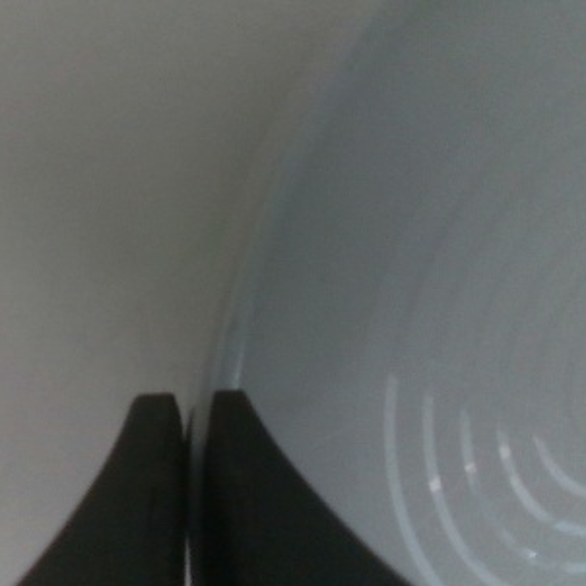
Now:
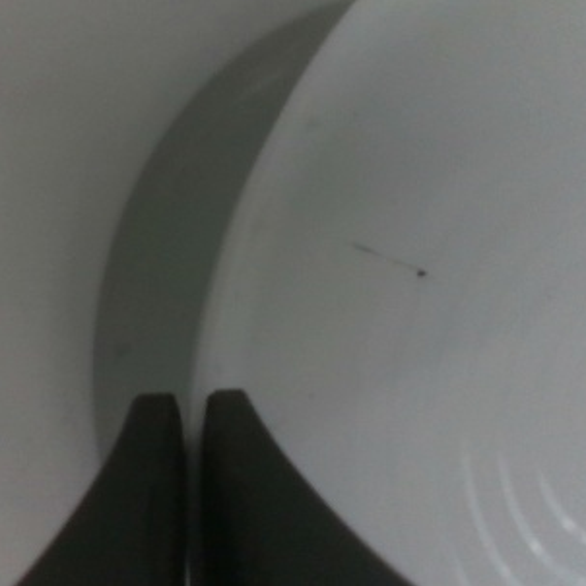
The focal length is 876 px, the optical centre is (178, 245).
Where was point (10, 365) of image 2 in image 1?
[64, 227]
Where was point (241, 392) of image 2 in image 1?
on the gripper
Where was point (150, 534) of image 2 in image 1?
on the gripper
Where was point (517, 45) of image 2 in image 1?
out of view
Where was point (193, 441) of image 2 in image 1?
on the gripper
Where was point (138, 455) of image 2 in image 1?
on the gripper
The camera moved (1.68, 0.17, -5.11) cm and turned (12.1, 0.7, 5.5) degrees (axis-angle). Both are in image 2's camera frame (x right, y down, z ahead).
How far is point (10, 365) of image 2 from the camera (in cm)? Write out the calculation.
In image 1: (64, 227)
Lens distortion: small
Corrected for the turn = (64, 227) rotated by (-12.1, -0.7, -5.5) degrees = (59, 426)
Parallax in y = 426 - 365 = 61 px
Pixels from centre = 426 - 245 = 181 px
Depth = (focal length × move down - pixels from centre × move ahead) / parallax = (876 × 0.17 - 181 × (-5.11)) / 61 = (148.92 - (-924.91)) / 61 = 1073.83 / 61 = 17.6 cm
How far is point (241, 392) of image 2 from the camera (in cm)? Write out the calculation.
In image 1: it moves with the camera, so can't triangulate
Depth ≈ 11.6 cm
